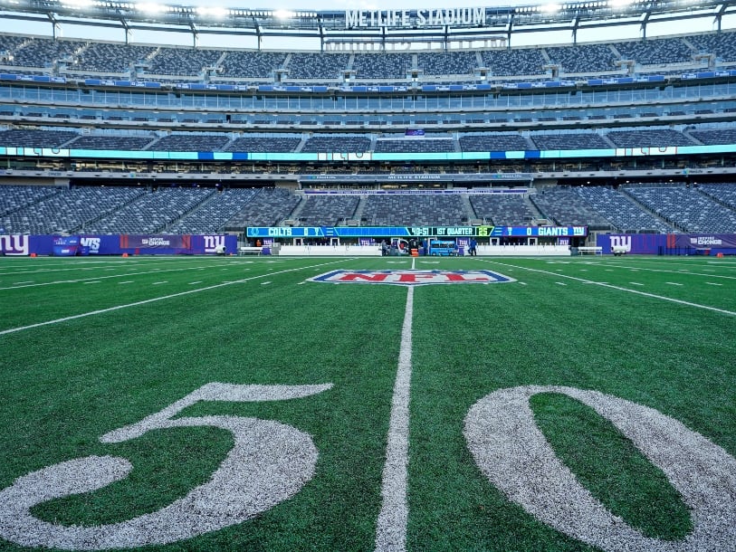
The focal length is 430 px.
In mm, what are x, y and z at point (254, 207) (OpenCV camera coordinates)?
(-12049, -7467, 48609)

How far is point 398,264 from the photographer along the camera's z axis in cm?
2172

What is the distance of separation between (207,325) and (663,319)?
6403mm

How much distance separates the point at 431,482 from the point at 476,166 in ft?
185

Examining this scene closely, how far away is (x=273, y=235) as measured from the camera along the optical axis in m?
44.0

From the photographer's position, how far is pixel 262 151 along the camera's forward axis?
5452cm

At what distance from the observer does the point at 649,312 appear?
6348mm

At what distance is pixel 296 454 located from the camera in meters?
2.40

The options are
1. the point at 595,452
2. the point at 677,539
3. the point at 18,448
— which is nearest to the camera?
the point at 677,539

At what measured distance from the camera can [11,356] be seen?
15.3 feet

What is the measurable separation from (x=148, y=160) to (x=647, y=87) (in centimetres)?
6393

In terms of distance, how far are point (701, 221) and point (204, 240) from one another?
4672 centimetres

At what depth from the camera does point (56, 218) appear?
1740 inches

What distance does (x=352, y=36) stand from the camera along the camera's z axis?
68.3m

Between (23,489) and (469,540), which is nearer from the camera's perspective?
(469,540)

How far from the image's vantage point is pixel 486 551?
1590 millimetres

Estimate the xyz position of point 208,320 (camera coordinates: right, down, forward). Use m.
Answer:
(-2.24, 0.64, 6.47)

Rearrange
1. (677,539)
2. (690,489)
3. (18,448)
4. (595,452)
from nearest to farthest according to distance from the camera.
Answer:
(677,539)
(690,489)
(595,452)
(18,448)

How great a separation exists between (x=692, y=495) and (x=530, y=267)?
17.8m

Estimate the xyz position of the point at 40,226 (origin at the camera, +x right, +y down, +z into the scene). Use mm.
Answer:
(-29274, -4464, 42452)

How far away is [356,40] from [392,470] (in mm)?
76789

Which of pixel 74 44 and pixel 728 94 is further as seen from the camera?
pixel 74 44

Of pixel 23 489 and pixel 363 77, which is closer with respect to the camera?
pixel 23 489
